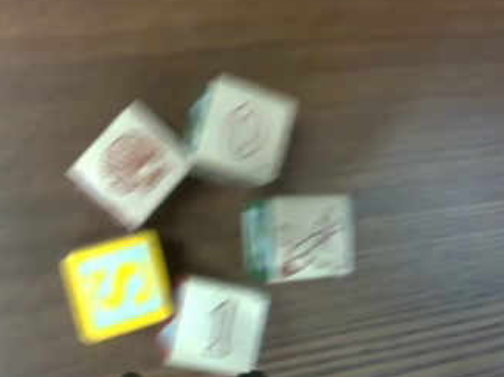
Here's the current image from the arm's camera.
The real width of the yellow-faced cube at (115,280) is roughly 3.2 centimeters.
